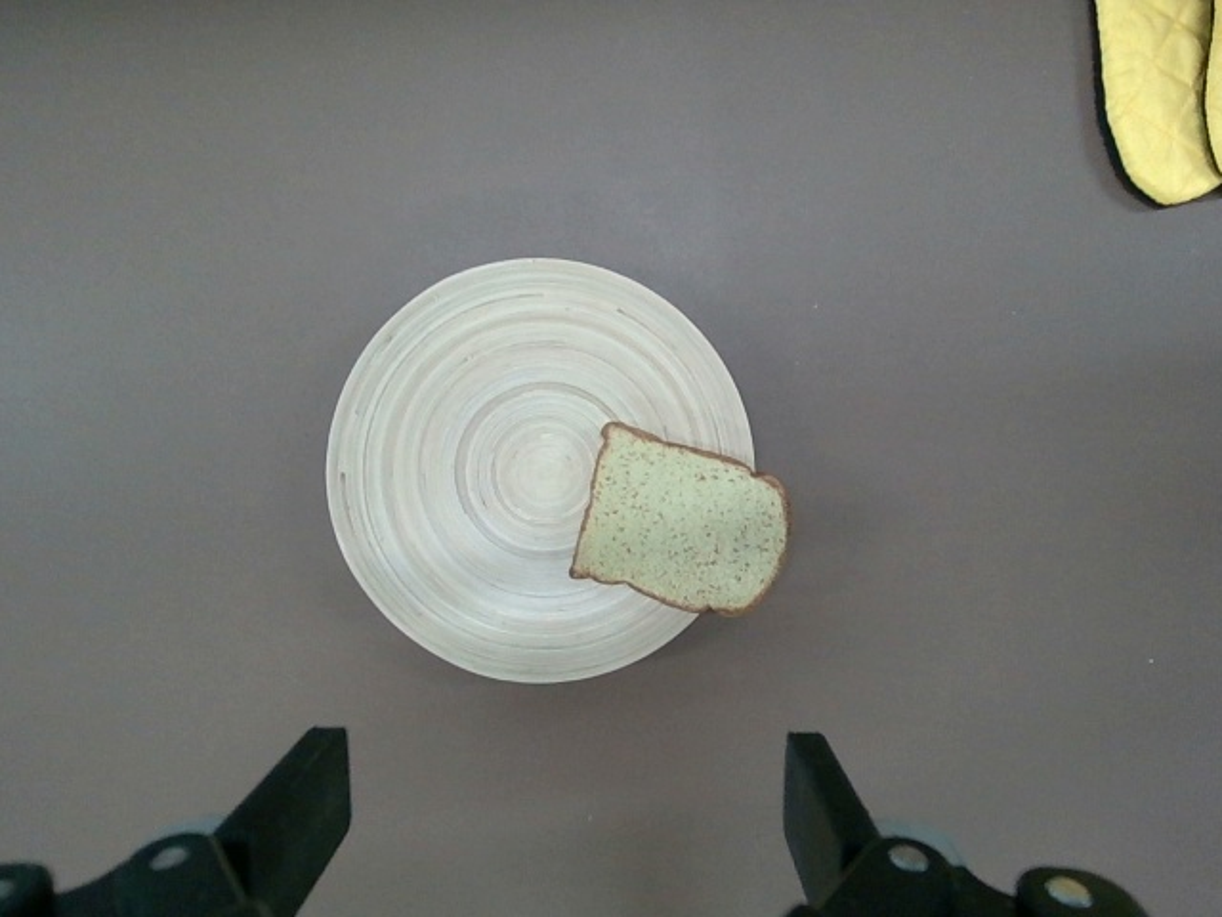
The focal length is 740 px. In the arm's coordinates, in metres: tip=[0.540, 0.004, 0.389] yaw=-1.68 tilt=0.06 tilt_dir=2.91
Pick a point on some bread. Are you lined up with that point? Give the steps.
Bread: at (684, 526)
Spot straight below the gripper: (606, 480)
Gap right in the image ≈ 0.054 m
Gap up in the image ≈ -0.029 m
Image right, in the arm's axes = (cos(yaw), sin(yaw)) = (cos(-1.68), sin(-1.68)) = (-0.109, -0.994)
Image up, in the arm's axes = (-sin(yaw), cos(yaw)) = (0.994, -0.109)
Move = gap right × image right + gap up × image up = 0.054 × (-0.109, -0.994) + (-0.029) × (0.994, -0.109) = (-0.035, -0.051) m
Target = tip + move = (0.540, 0.004) + (-0.035, -0.051) = (0.505, -0.047) m
Distance to move = √((-0.035)² + (-0.051)²) = 0.062 m
Lined up (within 0.02 m)? 0.062 ≥ 0.02, so no
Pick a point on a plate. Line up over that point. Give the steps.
Plate: at (478, 402)
Spot straight below the gripper: (606, 480)
Gap right in the image ≈ -0.091 m
Gap up in the image ≈ 0.056 m
Image right, in the arm's axes = (cos(yaw), sin(yaw)) = (cos(-1.68), sin(-1.68)) = (-0.109, -0.994)
Image up, in the arm's axes = (-sin(yaw), cos(yaw)) = (0.994, -0.109)
Move = gap right × image right + gap up × image up = -0.091 × (-0.109, -0.994) + 0.056 × (0.994, -0.109) = (0.066, 0.084) m
Target = tip + move = (0.540, 0.004) + (0.066, 0.084) = (0.606, 0.088) m
Distance to move = √(0.066² + 0.084²) = 0.107 m
Lined up before moving (within 0.02 m)? 0.107 ≥ 0.02, so no
